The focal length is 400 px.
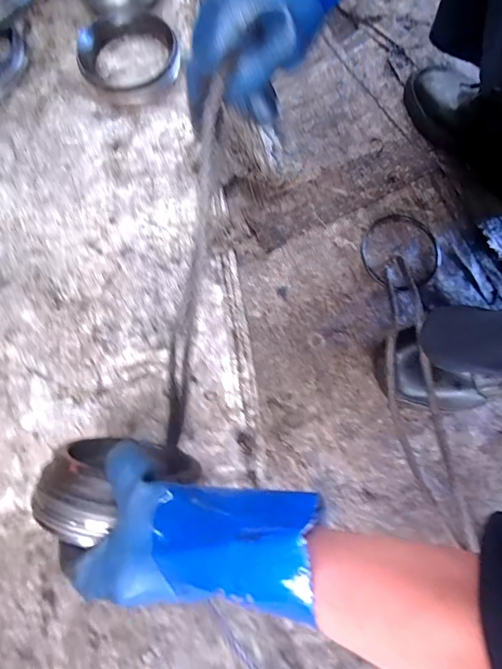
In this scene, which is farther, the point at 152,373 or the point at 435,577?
the point at 152,373

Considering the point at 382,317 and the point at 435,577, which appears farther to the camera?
the point at 382,317

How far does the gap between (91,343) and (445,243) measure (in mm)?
504

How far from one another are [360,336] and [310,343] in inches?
2.67

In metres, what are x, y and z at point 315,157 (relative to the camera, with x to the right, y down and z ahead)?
(0.098, -0.269, 0.571)

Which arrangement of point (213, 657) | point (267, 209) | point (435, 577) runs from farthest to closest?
point (267, 209)
point (213, 657)
point (435, 577)

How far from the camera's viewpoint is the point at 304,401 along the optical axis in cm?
52.1

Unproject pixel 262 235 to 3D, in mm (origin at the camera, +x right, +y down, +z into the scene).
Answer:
(17, -142, 550)

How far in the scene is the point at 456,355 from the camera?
14.59 inches

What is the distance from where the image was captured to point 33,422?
19.83 inches

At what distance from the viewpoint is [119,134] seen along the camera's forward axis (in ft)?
1.877

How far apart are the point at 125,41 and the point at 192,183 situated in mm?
282

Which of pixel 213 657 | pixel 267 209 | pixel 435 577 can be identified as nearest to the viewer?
pixel 435 577

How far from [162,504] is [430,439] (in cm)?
35.4

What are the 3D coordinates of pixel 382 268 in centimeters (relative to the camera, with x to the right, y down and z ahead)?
(18.3, -9.5, 55.0)

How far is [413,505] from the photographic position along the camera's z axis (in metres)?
0.502

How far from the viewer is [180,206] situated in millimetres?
555

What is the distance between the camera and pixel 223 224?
1.798ft

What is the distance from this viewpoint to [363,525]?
0.499 m

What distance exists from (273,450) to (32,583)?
0.302 meters

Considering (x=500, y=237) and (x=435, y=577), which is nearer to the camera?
(x=435, y=577)

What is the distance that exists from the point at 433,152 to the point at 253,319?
1.243ft

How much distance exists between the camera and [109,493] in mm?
341
